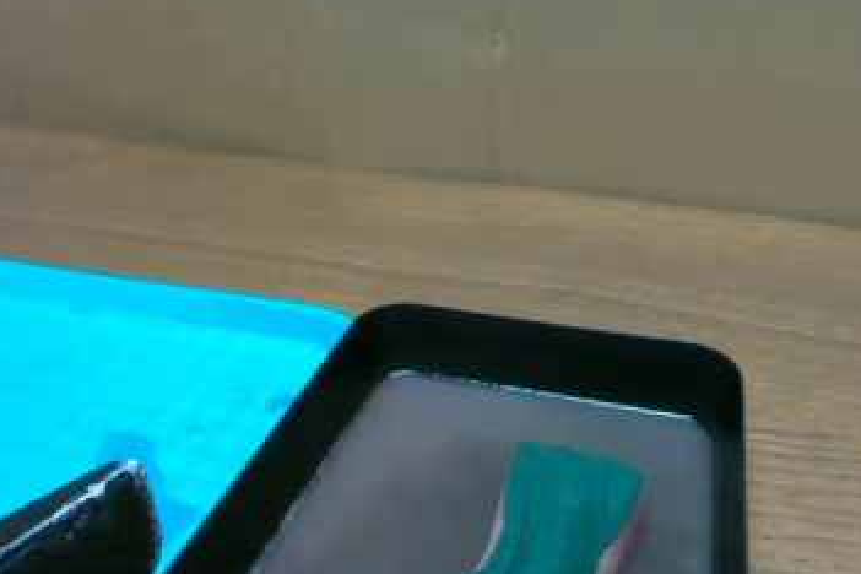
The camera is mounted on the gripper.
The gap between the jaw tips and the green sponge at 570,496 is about 22.3 centimetres.
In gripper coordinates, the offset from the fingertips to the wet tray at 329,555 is 8.0 centimetres left, 18.0 centimetres down and 15.5 centimetres forward.
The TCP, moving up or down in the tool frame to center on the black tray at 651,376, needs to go 16.1 centimetres down.
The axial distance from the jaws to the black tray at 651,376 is 24.7 centimetres.
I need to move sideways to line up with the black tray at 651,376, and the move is 5.6 centimetres right.
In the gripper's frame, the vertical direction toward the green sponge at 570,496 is down.
